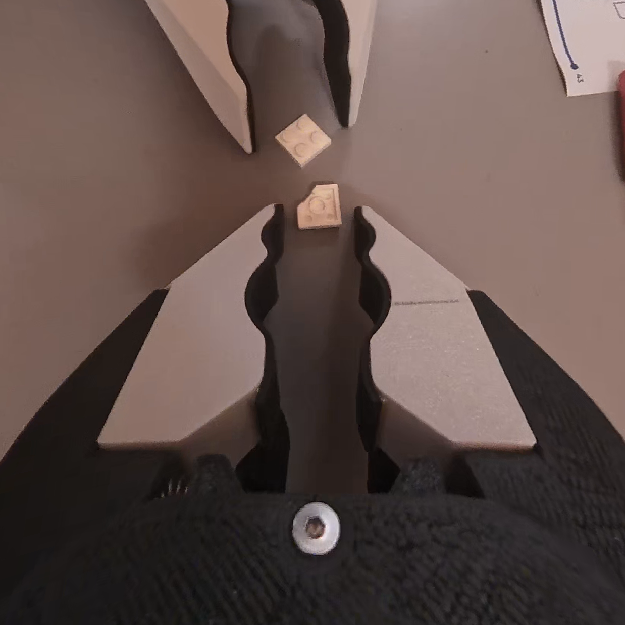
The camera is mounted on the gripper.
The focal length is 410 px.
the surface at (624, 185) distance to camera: 15cm.
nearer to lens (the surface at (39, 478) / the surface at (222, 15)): The surface at (39, 478).
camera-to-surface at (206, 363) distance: 8cm.
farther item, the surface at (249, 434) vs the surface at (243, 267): The surface at (243, 267).
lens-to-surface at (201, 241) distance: 15cm.
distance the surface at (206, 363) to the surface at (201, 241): 8cm.
